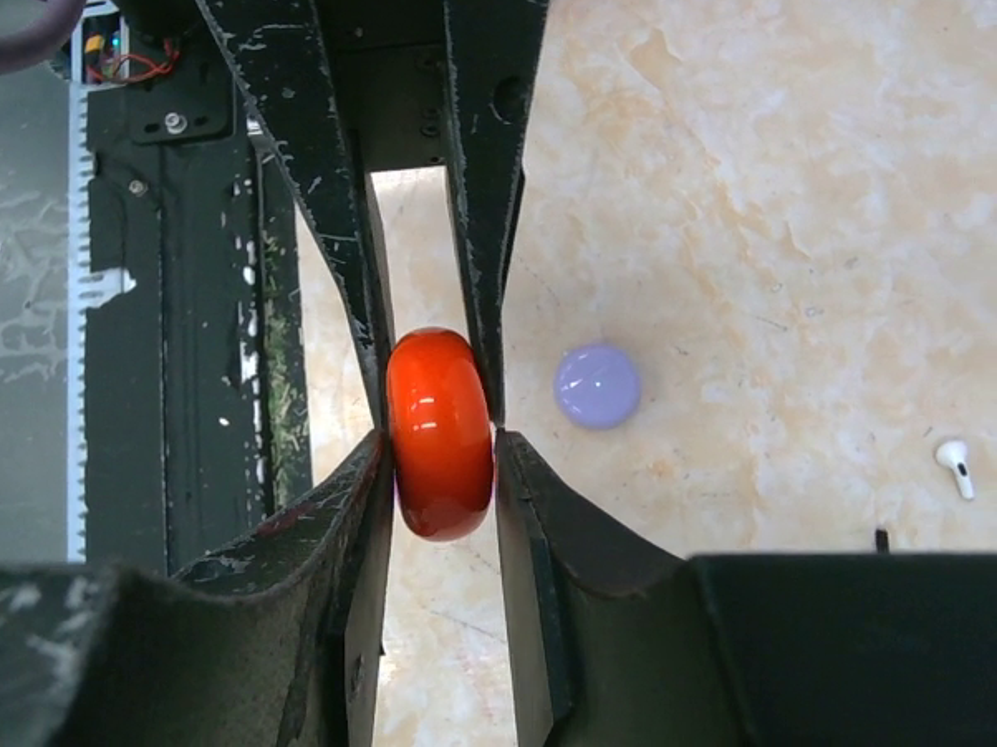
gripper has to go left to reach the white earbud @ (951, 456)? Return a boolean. false
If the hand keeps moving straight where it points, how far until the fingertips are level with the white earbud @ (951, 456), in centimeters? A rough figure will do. about 10 cm
